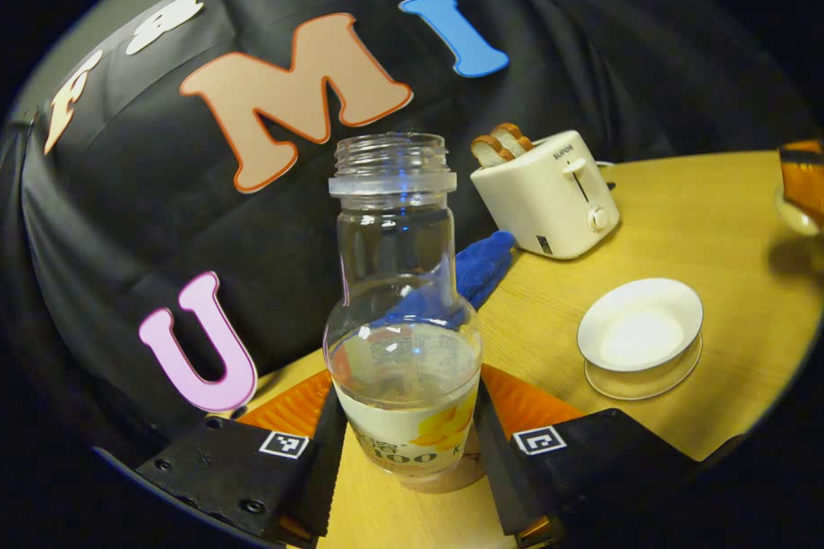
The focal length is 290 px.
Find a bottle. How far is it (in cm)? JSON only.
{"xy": [403, 333], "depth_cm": 8.1}
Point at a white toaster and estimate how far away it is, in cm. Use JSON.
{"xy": [546, 196], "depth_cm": 30.9}
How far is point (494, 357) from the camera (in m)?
0.250
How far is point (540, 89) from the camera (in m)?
0.561
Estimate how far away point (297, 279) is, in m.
0.487
